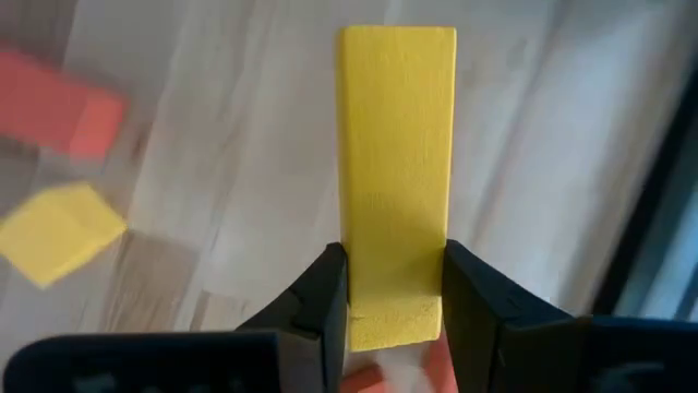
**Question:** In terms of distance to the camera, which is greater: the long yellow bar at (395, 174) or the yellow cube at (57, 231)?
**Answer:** The yellow cube.

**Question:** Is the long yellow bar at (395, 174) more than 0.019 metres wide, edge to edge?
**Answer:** Yep.

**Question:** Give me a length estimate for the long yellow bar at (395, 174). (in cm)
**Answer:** Approximately 8.7 centimetres.

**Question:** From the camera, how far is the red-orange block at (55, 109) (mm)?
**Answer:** Approximately 139 millimetres.

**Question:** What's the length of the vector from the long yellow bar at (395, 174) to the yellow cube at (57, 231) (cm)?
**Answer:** Approximately 14.7 centimetres.

